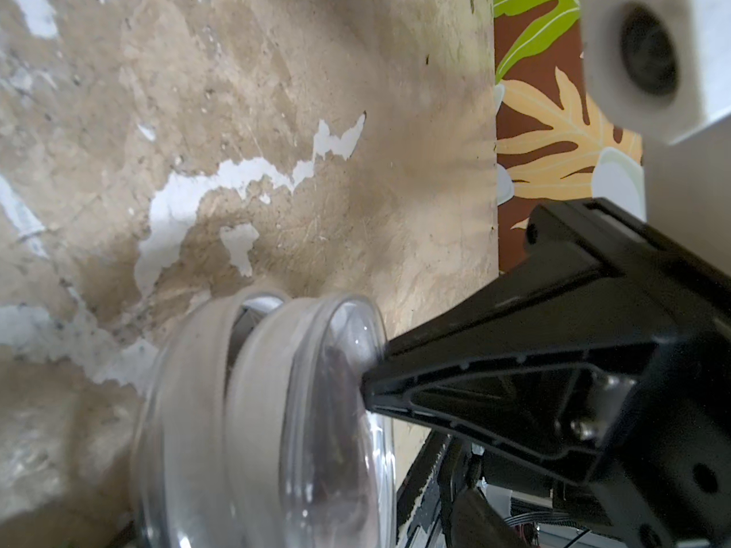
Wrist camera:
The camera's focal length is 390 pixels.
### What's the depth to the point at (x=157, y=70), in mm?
91

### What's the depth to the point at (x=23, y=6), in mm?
66

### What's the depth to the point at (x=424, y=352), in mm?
121

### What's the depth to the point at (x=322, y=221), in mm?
157

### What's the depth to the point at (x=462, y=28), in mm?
384

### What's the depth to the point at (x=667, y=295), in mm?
112

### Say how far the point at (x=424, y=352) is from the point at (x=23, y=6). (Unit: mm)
119

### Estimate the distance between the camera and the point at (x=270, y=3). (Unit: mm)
131

